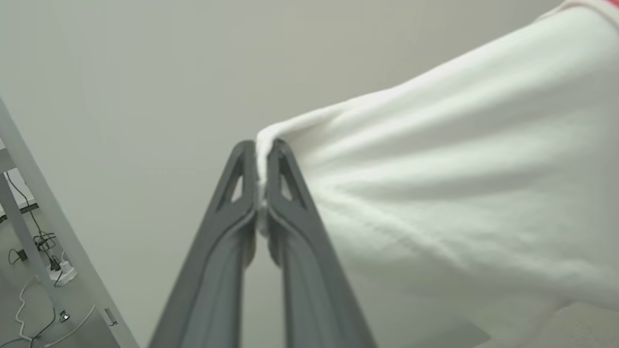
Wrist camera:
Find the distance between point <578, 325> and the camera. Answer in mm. around 505 mm
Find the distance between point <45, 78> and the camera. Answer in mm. around 435 mm
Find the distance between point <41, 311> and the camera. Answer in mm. around 1454 mm
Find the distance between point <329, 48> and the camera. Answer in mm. around 509 mm
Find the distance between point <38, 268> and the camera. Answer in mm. around 1290 mm
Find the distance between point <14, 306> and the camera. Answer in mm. around 1545 mm
